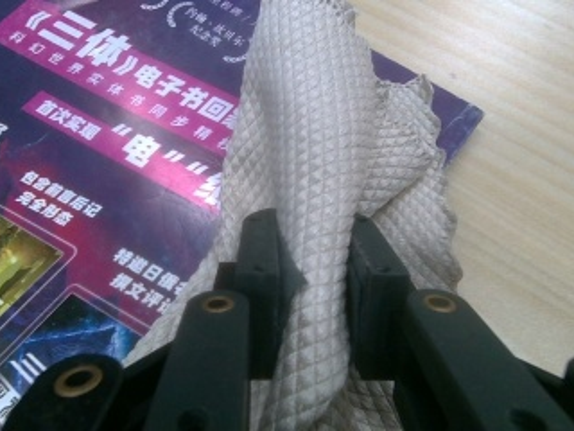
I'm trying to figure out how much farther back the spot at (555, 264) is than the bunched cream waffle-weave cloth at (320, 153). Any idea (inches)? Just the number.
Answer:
1.6
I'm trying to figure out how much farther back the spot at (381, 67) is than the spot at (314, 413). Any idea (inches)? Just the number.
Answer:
3.0
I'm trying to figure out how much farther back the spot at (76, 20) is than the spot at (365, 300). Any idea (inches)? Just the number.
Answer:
3.2
